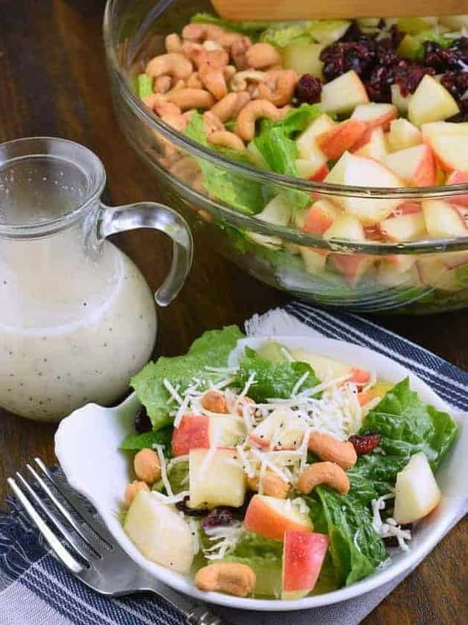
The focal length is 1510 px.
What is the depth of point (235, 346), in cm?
72.5
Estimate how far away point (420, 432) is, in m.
0.667
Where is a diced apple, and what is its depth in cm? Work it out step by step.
Position in the image: (160, 532)
Edges: (133, 500), (189, 570)
Size in pixels = √((189 − 133)² + (570 − 500)²) = 90 px
Physical size ≈ 3.7 cm
Distance = focal length × physical size ÷ size in pixels = 1510 × 3.7 ÷ 90 = 62.1 cm
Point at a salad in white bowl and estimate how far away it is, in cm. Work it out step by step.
Position in the image: (278, 467)
Edges: (66, 470), (445, 452)
Size in pixels = √((445 − 66)² + (470 − 452)²) = 379 px
Physical size ≈ 16.3 cm
Distance = focal length × physical size ÷ size in pixels = 1510 × 16.3 ÷ 379 = 64.9 cm
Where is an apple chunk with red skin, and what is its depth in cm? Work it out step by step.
Position in the image: (275, 517)
Edges: (245, 512), (311, 523)
Size in pixels = √((311 − 245)² + (523 − 512)²) = 67 px
Physical size ≈ 2.7 cm
Distance = focal length × physical size ÷ size in pixels = 1510 × 2.7 ÷ 67 = 60.9 cm
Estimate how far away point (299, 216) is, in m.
0.706
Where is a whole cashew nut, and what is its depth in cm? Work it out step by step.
Position in the image: (226, 578)
Edges: (195, 576), (256, 580)
Size in pixels = √((256 − 195)² + (580 − 576)²) = 61 px
Physical size ≈ 2.5 cm
Distance = focal length × physical size ÷ size in pixels = 1510 × 2.5 ÷ 61 = 61.9 cm
